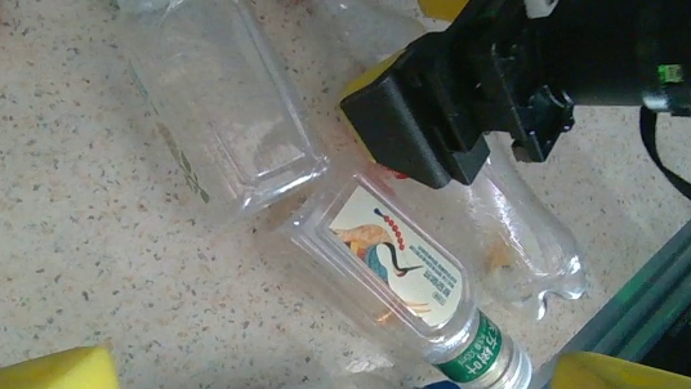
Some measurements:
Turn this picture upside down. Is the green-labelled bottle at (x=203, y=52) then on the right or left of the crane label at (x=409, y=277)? right
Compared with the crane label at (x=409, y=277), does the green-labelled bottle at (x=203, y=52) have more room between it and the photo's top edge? no
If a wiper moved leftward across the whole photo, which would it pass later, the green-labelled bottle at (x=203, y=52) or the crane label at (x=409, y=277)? the green-labelled bottle
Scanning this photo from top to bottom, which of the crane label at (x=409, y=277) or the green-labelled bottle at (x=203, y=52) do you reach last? the crane label
